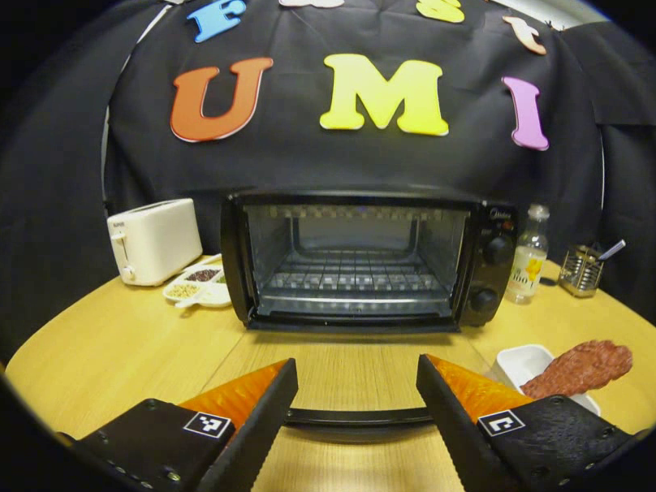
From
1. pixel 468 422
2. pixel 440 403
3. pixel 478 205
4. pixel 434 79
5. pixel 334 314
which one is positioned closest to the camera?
pixel 468 422

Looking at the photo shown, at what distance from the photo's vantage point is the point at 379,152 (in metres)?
0.577

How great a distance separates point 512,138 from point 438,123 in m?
0.238

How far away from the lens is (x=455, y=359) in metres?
0.245

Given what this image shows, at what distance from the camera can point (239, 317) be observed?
29.5 cm

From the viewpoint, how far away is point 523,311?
1.033 feet

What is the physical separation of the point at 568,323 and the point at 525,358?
7.69 inches

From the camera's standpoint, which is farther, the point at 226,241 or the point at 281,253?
the point at 281,253

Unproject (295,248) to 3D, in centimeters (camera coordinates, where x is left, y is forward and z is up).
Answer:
(6.2, 49.9, -0.4)

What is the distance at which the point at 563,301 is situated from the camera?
1.042ft

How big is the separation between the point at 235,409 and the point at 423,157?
648 mm

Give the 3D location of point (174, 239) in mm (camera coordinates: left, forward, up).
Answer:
(319, 471, 17)

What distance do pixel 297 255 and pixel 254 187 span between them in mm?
255

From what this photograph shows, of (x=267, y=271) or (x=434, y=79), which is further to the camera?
(x=434, y=79)

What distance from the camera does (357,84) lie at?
0.535 metres

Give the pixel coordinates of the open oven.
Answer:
(362, 260)

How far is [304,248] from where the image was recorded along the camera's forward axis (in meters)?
0.501

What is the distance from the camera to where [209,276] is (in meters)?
0.449
